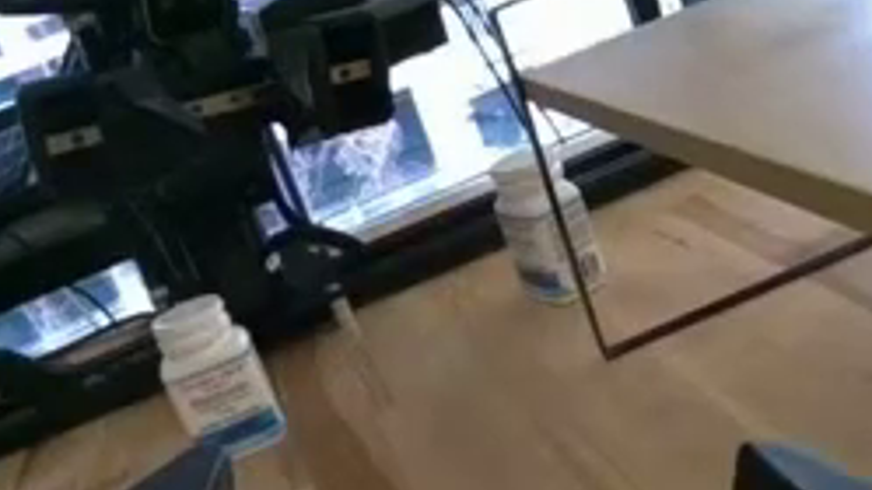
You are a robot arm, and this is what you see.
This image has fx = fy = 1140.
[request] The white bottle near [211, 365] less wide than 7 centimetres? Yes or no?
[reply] yes
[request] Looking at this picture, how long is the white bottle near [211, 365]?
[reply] 8.9 centimetres
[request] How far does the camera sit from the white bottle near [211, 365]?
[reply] 59.9 centimetres
